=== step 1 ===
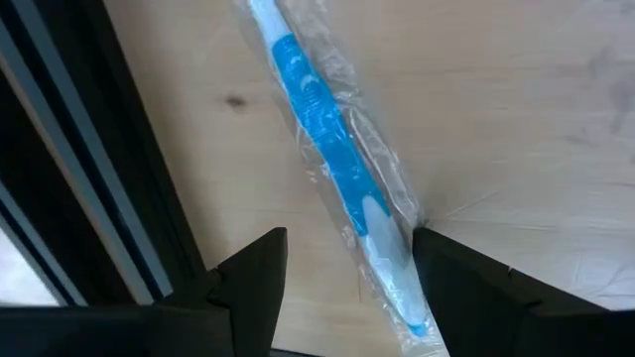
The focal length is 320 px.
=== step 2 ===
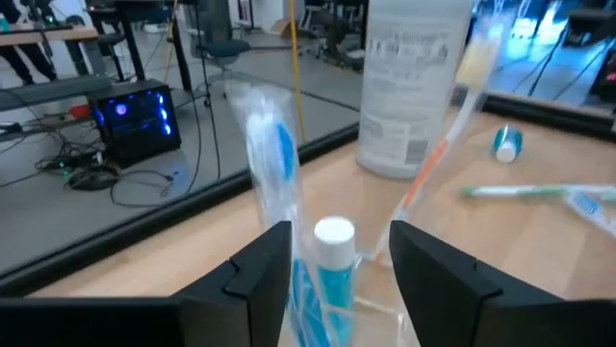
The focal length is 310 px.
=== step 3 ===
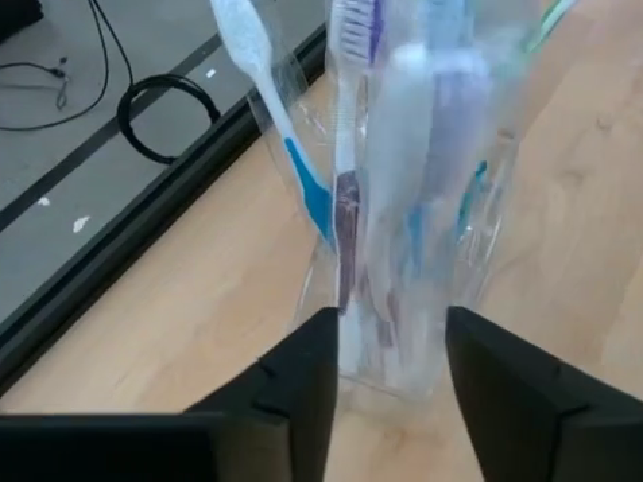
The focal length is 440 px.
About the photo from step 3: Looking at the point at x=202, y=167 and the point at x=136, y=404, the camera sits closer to the point at x=136, y=404.
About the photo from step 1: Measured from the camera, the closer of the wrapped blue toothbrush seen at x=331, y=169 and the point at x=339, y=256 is the wrapped blue toothbrush seen at x=331, y=169.
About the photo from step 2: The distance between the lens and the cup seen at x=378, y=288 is 25.3 cm.
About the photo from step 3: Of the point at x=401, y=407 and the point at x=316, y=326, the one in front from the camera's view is the point at x=316, y=326.
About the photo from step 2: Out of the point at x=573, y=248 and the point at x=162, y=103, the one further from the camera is the point at x=162, y=103.
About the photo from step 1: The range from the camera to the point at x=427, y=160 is 9.6 cm.
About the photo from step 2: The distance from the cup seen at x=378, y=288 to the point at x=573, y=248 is 19.6 cm.
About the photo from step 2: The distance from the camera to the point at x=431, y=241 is 8.6 cm.
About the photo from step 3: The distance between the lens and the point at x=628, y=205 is 25.3 cm.
